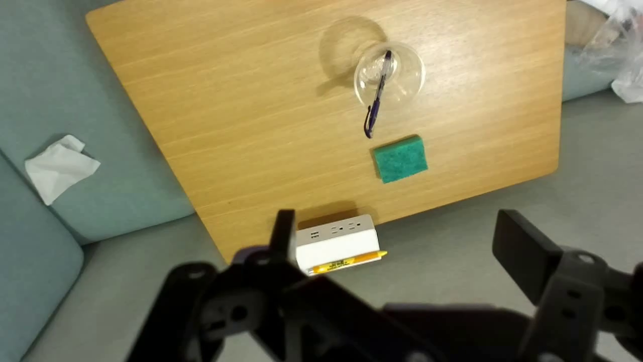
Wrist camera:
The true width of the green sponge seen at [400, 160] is 81 mm.
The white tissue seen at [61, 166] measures 96 mm across.
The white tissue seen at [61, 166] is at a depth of 833 mm.
